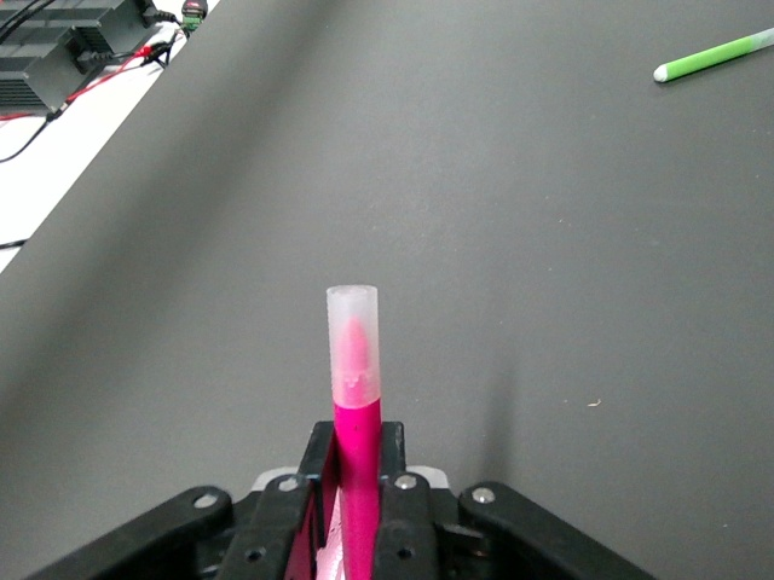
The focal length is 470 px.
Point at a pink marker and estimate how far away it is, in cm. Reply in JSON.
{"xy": [353, 311], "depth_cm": 13.7}
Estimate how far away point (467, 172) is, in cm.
43.4
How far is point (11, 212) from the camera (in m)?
0.513
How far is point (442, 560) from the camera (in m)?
0.107
